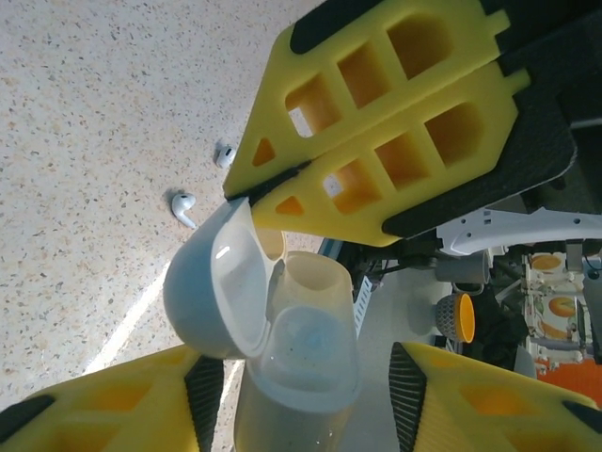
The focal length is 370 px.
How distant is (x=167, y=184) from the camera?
0.308 meters

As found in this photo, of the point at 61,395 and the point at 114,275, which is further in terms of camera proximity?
the point at 114,275

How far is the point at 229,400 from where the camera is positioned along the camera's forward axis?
34.5 cm

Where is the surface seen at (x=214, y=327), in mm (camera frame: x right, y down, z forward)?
(-13, 16, 57)

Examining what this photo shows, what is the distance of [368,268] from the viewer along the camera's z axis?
1.888 ft

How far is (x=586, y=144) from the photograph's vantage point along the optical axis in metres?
0.092

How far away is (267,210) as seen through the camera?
0.083 m

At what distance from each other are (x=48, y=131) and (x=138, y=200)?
7.5cm

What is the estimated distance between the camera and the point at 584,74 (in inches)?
2.54

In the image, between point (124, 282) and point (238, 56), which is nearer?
point (124, 282)

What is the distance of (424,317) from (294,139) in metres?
0.835

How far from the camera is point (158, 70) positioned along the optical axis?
1.006ft

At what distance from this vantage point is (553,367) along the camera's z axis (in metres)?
2.499

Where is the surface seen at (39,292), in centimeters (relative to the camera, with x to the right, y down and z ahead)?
(-16.4, 4.2, 22.7)

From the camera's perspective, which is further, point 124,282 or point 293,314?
point 124,282

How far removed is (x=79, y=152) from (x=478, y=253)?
78.5 cm

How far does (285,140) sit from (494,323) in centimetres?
163.0

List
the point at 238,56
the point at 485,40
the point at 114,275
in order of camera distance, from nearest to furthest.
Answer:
the point at 485,40 → the point at 114,275 → the point at 238,56

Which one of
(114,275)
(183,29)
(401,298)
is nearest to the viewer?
(114,275)

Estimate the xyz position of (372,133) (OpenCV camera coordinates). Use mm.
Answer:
(14, -19, 74)

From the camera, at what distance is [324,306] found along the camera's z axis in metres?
0.086

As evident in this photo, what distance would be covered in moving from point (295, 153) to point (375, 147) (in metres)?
0.017

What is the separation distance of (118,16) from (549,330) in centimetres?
377.9
